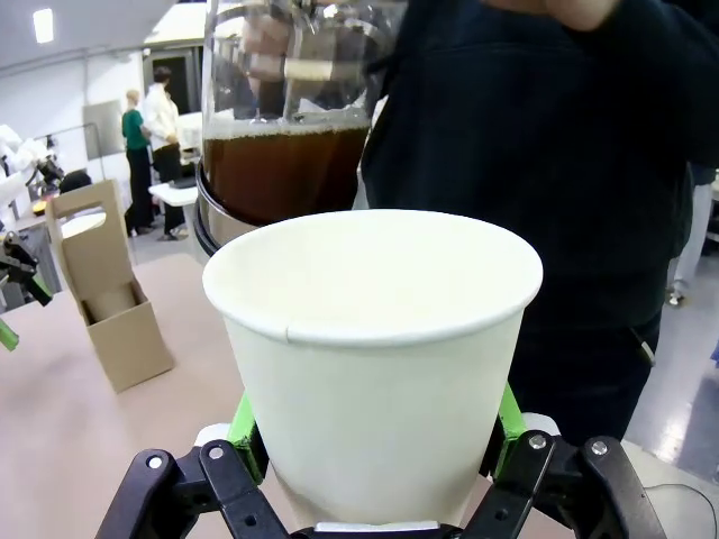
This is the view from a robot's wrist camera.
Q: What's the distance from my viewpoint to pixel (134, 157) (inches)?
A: ~153.0 in.
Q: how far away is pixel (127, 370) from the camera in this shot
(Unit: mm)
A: ~407 mm.
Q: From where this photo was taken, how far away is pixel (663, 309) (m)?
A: ~2.169 m.
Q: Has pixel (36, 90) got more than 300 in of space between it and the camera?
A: No.
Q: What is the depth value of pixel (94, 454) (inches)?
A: ~12.3 in.
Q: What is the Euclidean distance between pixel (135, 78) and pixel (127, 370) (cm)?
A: ~629.6 cm.
